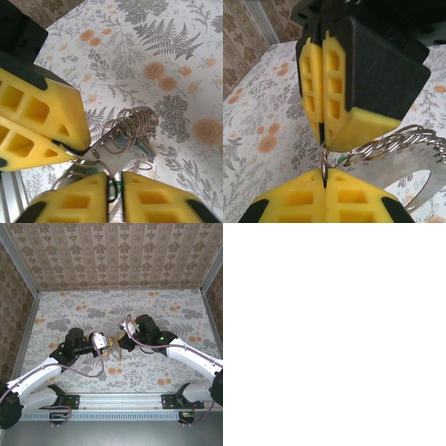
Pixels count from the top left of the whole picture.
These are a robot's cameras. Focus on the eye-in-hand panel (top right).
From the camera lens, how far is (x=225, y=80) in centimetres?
62.0

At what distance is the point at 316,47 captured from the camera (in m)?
0.10

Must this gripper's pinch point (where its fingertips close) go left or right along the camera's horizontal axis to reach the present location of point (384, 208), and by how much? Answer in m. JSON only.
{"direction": "right", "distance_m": 0.021}

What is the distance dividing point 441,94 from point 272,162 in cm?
35.3

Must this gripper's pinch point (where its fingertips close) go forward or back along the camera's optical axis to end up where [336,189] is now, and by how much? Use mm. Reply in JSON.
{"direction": "back", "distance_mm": 23}

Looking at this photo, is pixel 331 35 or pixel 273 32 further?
pixel 273 32

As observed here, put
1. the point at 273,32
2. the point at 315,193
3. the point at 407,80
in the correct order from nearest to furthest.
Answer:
1. the point at 315,193
2. the point at 407,80
3. the point at 273,32

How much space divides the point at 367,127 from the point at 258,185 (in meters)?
0.31

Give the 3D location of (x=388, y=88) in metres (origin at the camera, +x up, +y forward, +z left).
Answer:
(0.011, 0.086, -0.025)

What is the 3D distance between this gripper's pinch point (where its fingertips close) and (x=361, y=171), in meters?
0.03

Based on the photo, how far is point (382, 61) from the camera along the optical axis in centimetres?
8.0

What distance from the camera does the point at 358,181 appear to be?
0.251 feet

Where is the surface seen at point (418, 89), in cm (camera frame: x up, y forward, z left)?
(1.2, 9.8, -4.4)

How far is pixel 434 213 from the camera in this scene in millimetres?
236

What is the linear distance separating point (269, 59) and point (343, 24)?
26.75 inches

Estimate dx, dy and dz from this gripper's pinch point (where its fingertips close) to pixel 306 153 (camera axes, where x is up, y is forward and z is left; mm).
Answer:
(-46, 255, 50)

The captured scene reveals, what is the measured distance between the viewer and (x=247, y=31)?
27.73 inches

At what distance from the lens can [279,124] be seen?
423mm

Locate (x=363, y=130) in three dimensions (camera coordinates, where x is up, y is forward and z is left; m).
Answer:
(-0.009, 0.089, -0.014)

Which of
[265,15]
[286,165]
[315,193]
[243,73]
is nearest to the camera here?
[315,193]

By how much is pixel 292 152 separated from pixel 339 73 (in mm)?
305

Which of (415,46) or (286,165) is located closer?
(415,46)

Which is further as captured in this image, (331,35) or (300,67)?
(300,67)

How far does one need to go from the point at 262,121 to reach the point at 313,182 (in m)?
0.41

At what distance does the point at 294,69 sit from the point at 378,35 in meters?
0.54

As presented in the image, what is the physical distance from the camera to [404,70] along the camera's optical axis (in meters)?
0.09

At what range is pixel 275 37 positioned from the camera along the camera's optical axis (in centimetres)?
80.8
